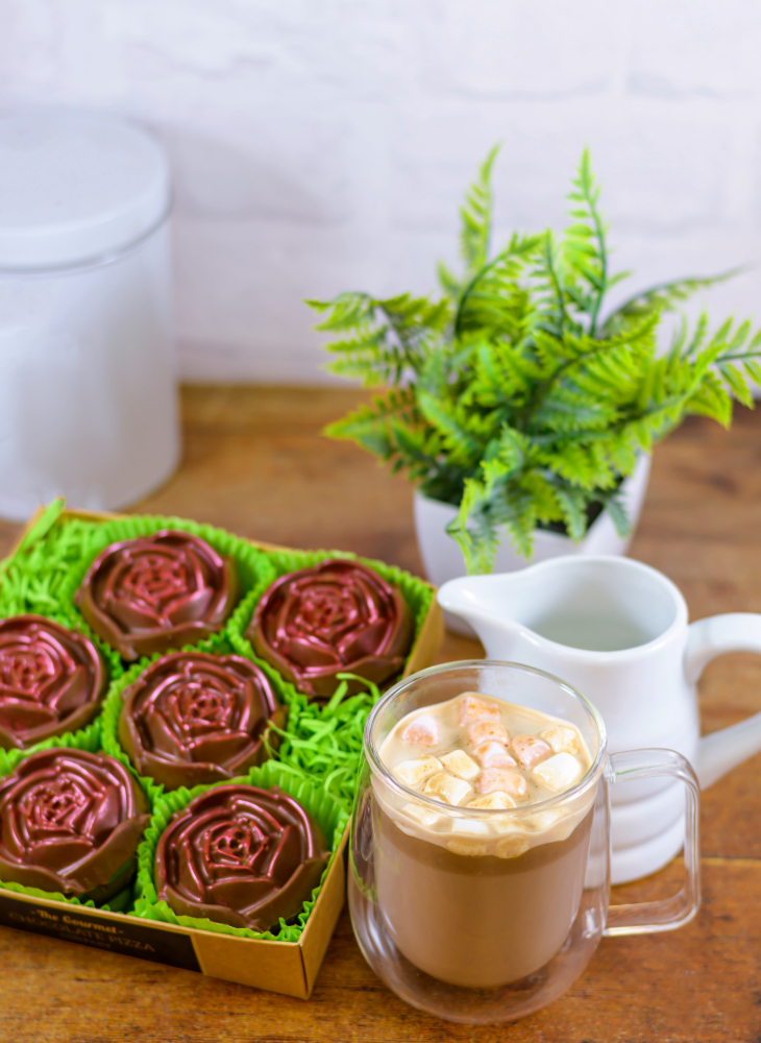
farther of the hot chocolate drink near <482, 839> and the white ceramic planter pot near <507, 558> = The white ceramic planter pot
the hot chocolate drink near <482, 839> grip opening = 7 cm
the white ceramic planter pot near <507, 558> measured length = 10 cm
